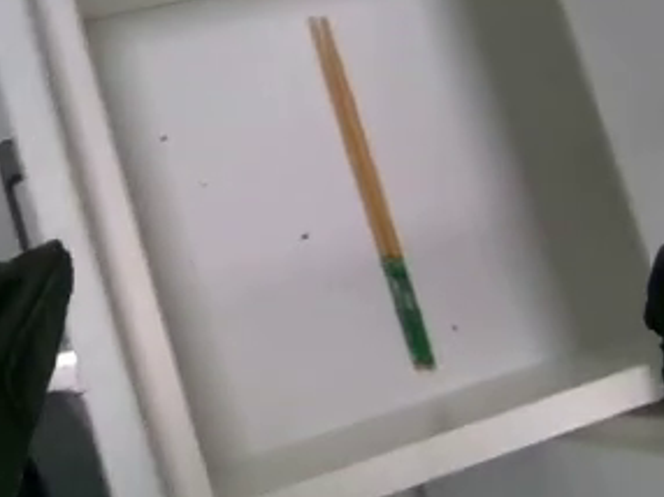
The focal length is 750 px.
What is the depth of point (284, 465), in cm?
41.8
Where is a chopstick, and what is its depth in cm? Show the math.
Position in the image: (344, 103)
Edge pixels: (316, 16), (426, 369)
Size in pixels = √((426 − 316)² + (369 − 16)²) = 370 px
Real size ≈ 23.8 cm
Distance = focal length × real size / size in pixels = 750 × 23.8 / 370 = 48.2 cm
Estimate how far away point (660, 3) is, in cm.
27.2
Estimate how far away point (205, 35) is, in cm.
47.5
